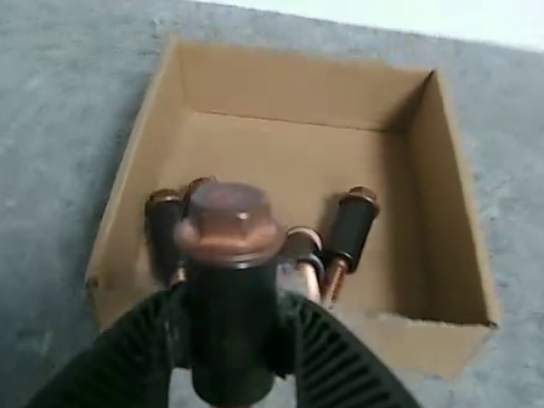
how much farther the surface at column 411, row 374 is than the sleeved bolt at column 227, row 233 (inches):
5.4
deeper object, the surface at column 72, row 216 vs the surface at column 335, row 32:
surface at column 335, row 32
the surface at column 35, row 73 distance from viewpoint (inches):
14.2
